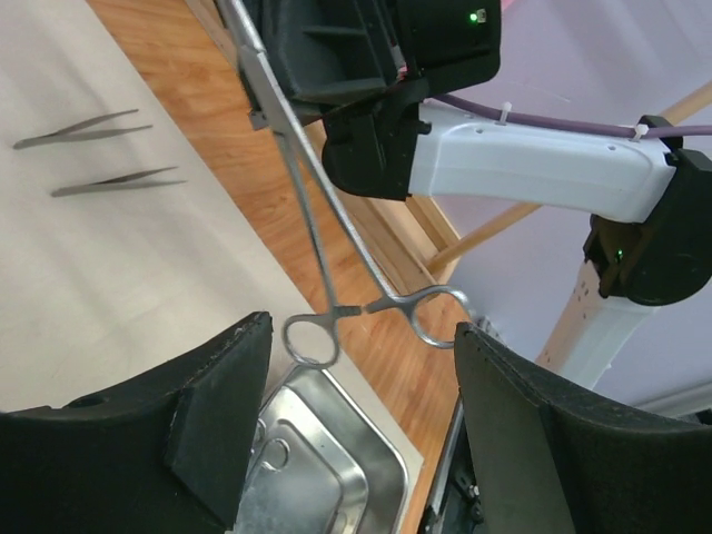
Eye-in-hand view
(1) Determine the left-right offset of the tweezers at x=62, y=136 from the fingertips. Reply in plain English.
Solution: The lateral move that lines the hand up with the tweezers at x=62, y=136 is 0.250m to the left.
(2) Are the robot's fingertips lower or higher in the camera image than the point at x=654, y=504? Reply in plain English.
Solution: In the camera image, the robot's fingertips appear higher than the point at x=654, y=504.
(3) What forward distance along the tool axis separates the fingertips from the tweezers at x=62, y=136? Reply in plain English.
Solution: Along the tool axis, the tweezers at x=62, y=136 sit beyond the tool tip by 0.223m.
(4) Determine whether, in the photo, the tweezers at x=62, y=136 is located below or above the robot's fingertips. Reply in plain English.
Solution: In the photo, the tweezers at x=62, y=136 is above the robot's fingertips.
